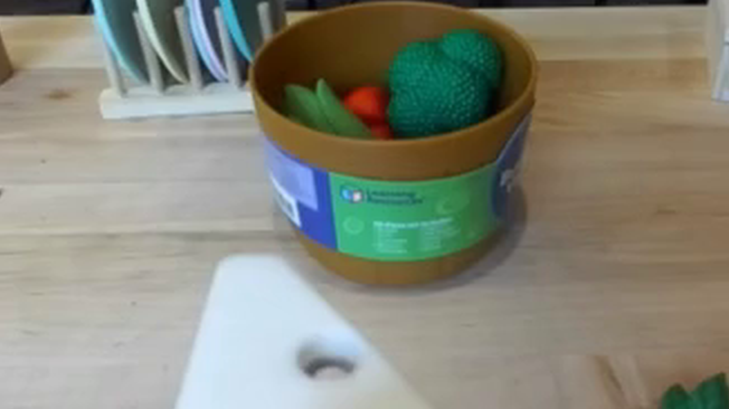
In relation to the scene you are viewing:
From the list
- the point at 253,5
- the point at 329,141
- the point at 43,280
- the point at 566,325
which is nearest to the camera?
the point at 329,141

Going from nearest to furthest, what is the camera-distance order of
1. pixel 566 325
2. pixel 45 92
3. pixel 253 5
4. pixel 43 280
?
pixel 566 325 → pixel 43 280 → pixel 253 5 → pixel 45 92

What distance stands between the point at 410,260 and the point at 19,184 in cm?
25.5

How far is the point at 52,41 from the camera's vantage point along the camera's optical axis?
2.129ft

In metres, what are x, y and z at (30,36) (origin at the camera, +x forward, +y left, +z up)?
(0.657, 0.260, 0.132)

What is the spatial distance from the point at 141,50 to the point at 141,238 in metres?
0.13

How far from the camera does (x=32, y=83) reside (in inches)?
23.48

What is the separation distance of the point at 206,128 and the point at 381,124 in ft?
0.54

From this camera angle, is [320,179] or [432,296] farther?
[432,296]

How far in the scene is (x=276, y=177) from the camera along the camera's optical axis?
0.40 metres

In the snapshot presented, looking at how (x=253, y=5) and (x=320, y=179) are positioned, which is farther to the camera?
(x=253, y=5)

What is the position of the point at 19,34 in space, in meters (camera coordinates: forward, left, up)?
(0.657, 0.269, 0.134)

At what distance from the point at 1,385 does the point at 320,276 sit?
5.94 inches

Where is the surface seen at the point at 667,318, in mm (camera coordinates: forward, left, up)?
(383, -145, -55)

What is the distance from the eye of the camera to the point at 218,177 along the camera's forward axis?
1.624ft

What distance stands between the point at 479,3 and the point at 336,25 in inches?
91.18

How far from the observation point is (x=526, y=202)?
456mm

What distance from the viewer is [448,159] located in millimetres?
348

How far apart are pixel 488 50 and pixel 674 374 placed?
0.18 meters

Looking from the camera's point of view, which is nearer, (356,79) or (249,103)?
(356,79)

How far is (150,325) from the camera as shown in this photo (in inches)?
15.98

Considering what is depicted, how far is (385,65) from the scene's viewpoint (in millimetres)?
460

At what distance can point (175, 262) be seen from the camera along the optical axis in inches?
17.29
